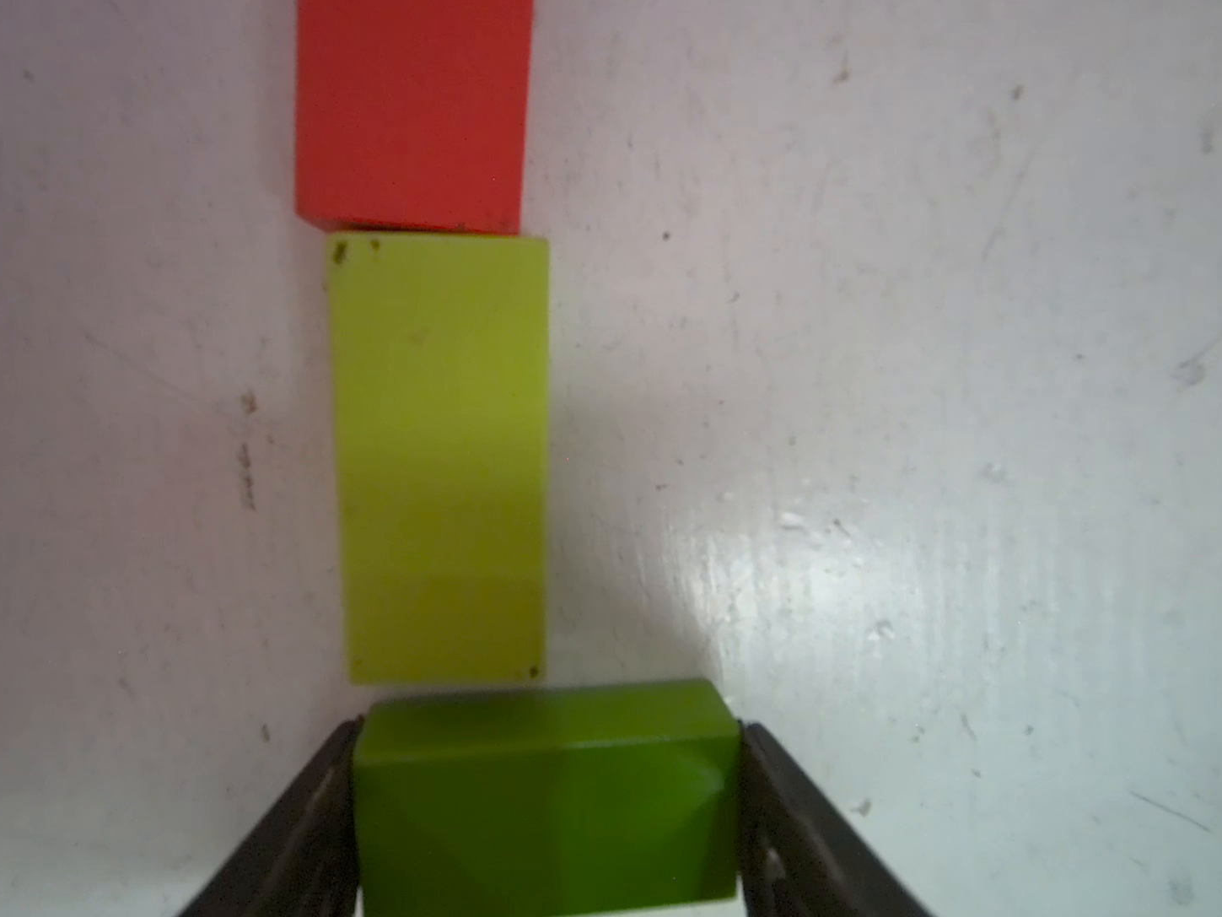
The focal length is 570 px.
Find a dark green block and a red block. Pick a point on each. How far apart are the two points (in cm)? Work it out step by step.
Dark green block: at (543, 814), depth ≈ 8.3 cm
Red block: at (412, 78), depth ≈ 7.1 cm
Difference in the image plane ≈ 9.6 cm
Depth difference = 8.3 − 7.1 = 1.2 cm
Distance = √(difference in the image plane² + depth difference²) = √(9.6² + 1.2²) = 9.7 cm
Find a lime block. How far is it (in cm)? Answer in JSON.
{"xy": [442, 455], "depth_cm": 7.8}
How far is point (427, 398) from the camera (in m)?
0.077
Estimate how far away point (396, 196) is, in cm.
7.3
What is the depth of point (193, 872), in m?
0.101
